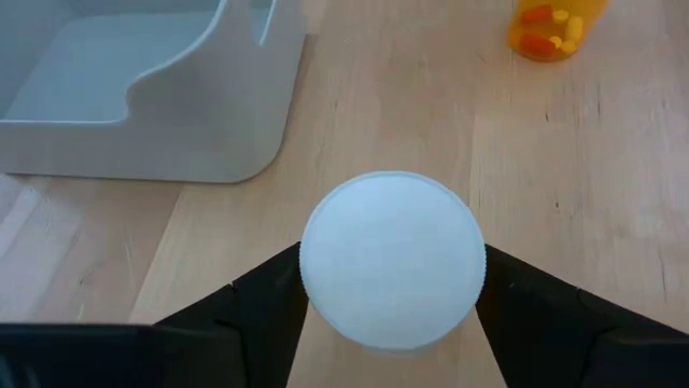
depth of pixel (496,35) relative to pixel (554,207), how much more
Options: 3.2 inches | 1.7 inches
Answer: 1.7 inches
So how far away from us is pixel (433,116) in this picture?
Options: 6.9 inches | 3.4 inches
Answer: 6.9 inches
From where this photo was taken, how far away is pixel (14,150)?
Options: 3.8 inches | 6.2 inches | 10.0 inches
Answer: 6.2 inches
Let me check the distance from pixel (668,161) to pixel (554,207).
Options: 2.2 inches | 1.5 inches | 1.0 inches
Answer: 2.2 inches
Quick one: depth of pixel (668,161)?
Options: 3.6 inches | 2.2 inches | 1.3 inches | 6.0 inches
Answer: 6.0 inches
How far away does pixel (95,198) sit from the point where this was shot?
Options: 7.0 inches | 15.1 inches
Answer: 7.0 inches
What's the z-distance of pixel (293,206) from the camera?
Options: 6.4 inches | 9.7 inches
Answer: 6.4 inches
